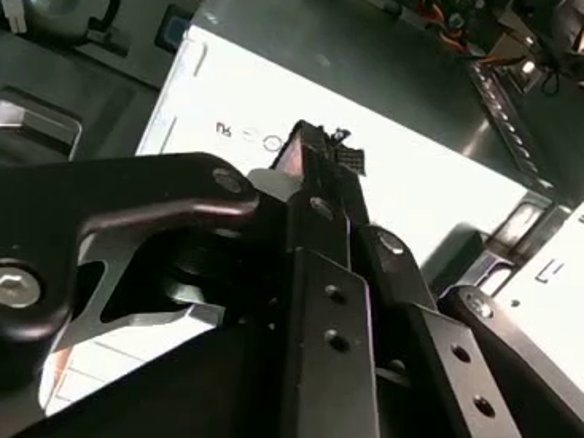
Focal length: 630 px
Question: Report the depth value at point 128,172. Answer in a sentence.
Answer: Measured from the camera, point 128,172 is 10.1 centimeters away.

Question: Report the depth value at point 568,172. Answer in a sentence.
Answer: Measured from the camera, point 568,172 is 24.0 centimeters away.

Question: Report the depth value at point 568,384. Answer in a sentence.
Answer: Measured from the camera, point 568,384 is 10.5 centimeters away.

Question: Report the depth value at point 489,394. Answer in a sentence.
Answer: Measured from the camera, point 489,394 is 8.9 centimeters away.

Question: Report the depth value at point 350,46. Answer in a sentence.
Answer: Measured from the camera, point 350,46 is 25.0 centimeters away.

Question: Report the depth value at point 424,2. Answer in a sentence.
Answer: Measured from the camera, point 424,2 is 31.9 centimeters away.

